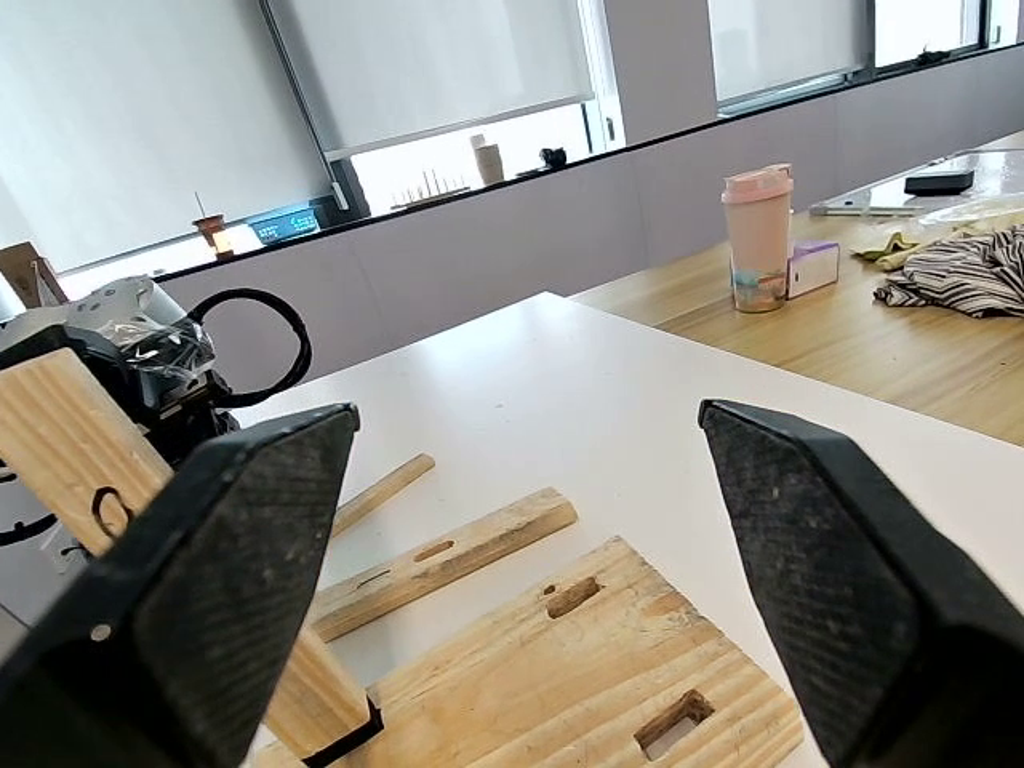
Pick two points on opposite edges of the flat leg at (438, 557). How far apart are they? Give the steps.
Actual size ≈ 3.5 cm
Opposite edges: (431, 543), (451, 583)
Size in the image = √((451 − 431)² + (583 − 543)²) = 45 px
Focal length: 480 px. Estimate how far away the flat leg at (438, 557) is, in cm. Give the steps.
Distance = focal length × actual size / size in the image = 480 × 3.5 / 45 = 37.3 cm
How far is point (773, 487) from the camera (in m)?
0.074
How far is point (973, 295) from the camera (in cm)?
52.4
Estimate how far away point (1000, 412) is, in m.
0.387
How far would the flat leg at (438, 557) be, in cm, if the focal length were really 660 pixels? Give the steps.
Distance = focal length × actual size / size in the image = 660 × 3.5 / 45 = 51.3 cm
